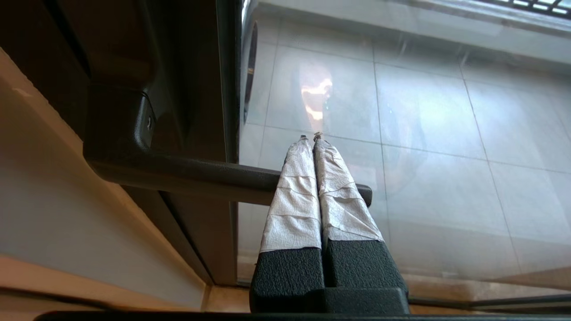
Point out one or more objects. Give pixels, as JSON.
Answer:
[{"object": "dark lever handle", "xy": [201, 176]}]

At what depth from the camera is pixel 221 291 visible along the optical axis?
1.121 metres
